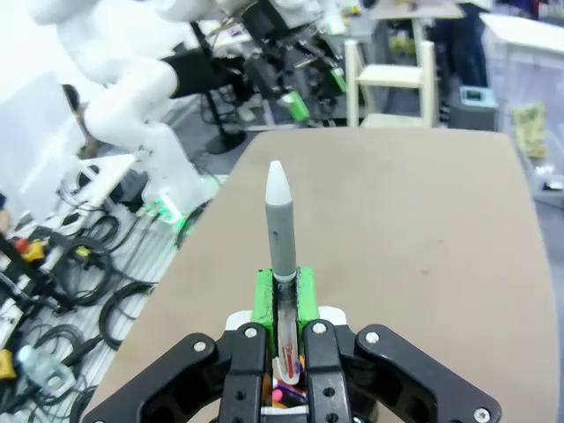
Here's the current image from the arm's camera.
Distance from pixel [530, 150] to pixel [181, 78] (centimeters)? About 248.7 cm.
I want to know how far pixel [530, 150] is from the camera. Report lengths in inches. It's about 61.9 in away.
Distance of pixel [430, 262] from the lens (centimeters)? 40.1 cm, roughly.
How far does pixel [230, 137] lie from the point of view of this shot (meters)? Pixel [230, 137] sits about 2.708 m away.
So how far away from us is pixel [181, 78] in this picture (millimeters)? 2168 mm or so.
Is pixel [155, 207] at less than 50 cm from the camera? no
